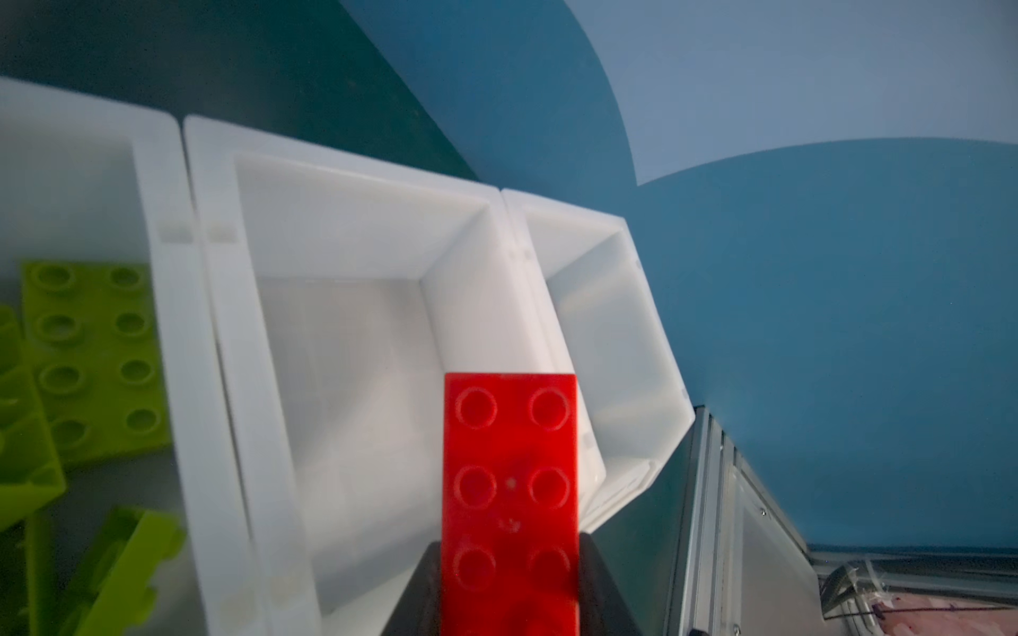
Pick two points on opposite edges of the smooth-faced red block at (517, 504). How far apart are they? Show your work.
True size ≈ 3.0 cm
Edge pixels: (443, 504), (577, 505)
Size in pixels = √((577 - 443)² + (505 - 504)²) = 134 px
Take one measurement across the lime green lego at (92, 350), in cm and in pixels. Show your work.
True size ≈ 6.1 cm
Edge pixels: (81, 263), (107, 459)
Size in pixels = √((107 - 81)² + (459 - 263)²) = 198 px
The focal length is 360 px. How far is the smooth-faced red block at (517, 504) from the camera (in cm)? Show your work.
Distance = focal length × true size / size in pixels = 360 × 3.0 / 134 = 8.1 cm
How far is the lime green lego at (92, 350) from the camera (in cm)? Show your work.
Distance = focal length × true size / size in pixels = 360 × 6.1 / 198 = 11.1 cm
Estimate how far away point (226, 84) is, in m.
0.188
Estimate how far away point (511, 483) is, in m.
0.080
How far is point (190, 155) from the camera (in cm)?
9.8
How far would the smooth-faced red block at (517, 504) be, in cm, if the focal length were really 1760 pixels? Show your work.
Distance = focal length × true size / size in pixels = 1760 × 3.0 / 134 = 39.4 cm
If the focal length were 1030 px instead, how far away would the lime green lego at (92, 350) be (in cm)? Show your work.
Distance = focal length × true size / size in pixels = 1030 × 6.1 / 198 = 31.7 cm
